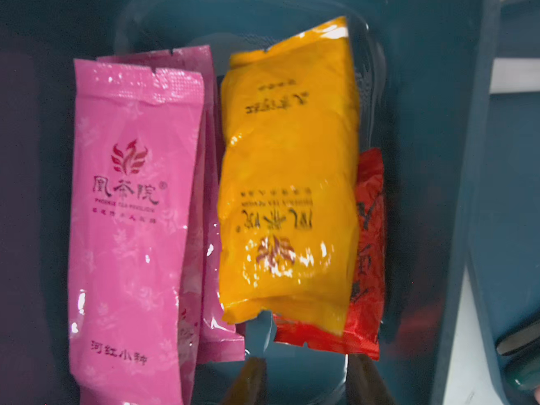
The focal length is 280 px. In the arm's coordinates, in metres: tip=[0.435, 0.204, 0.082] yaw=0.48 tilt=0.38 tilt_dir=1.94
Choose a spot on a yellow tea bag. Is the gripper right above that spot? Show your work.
Yellow tea bag: at (287, 216)
Going straight down, the gripper lands at: (279, 283)
Gap right in the image ≈ 0.000 m
Gap up in the image ≈ 0.045 m
Image right, in the arm's axes = (cos(yaw), sin(yaw)) = (cos(0.48), sin(0.48)) = (0.887, 0.462)
Image up, in the arm's axes = (-sin(yaw), cos(yaw)) = (-0.462, 0.887)
Move = gap right × image right + gap up × image up = 0.000 × (0.887, 0.462) + 0.045 × (-0.462, 0.887) = (-0.021, 0.040) m
Target = tip + move = (0.435, 0.204) + (-0.021, 0.040) = (0.414, 0.244) m
Distance to move = √((-0.021)² + 0.040²) = 0.045 m
Lined up (within 0.02 m)? 0.045 ≥ 0.02, so no
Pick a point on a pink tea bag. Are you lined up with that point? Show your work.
Pink tea bag: at (137, 218)
Going straight down, the gripper lands at: (279, 283)
Gap right in the image ≈ -0.063 m
Gap up in the image ≈ 0.042 m
Image right, in the arm's axes = (cos(yaw), sin(yaw)) = (cos(0.48), sin(0.48)) = (0.887, 0.462)
Image up, in the arm's axes = (-sin(yaw), cos(yaw)) = (-0.462, 0.887)
Move = gap right × image right + gap up × image up = -0.063 × (0.887, 0.462) + 0.042 × (-0.462, 0.887) = (-0.075, 0.008) m
Target = tip + move = (0.435, 0.204) + (-0.075, 0.008) = (0.360, 0.212) m
Distance to move = √((-0.075)² + 0.008²) = 0.075 m
Lined up (within 0.02 m)? 0.075 ≥ 0.02, so no
